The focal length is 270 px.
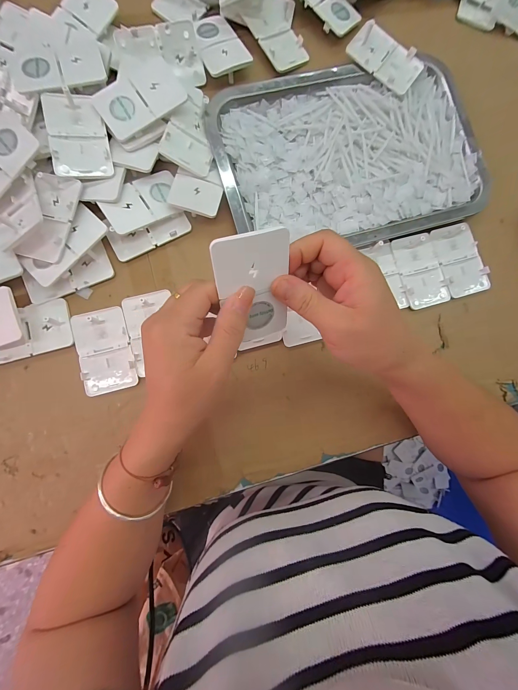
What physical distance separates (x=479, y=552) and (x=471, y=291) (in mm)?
270

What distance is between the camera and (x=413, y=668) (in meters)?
0.149

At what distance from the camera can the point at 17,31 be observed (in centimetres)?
30.0

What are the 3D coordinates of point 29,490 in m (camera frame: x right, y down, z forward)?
(-0.227, 0.144, 0.267)

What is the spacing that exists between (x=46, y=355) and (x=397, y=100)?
49.1cm

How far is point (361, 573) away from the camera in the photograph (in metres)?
0.184

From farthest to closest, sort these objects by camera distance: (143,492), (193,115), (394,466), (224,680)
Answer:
(394,466)
(193,115)
(143,492)
(224,680)

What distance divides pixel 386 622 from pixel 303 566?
0.055 m

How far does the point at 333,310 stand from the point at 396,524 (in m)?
0.173

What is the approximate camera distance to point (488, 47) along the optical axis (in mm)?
380

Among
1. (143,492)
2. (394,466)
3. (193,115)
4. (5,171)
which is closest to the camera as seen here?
(143,492)

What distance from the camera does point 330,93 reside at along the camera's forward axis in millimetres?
323

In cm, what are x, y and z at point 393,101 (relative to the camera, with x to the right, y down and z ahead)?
(16.0, -29.0, 32.0)

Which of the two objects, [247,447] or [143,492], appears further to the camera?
[247,447]

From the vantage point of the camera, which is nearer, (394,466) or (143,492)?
(143,492)

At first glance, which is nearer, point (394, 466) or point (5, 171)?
point (5, 171)

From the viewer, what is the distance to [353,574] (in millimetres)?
185

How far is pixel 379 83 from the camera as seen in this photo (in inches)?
12.86

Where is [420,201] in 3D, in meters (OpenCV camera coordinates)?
(0.194, -0.172, 0.323)

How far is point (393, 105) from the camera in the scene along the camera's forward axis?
12.65 inches

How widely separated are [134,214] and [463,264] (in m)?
0.380

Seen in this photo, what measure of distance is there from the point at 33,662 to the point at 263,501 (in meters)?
0.224

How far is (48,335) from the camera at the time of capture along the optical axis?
0.918 feet
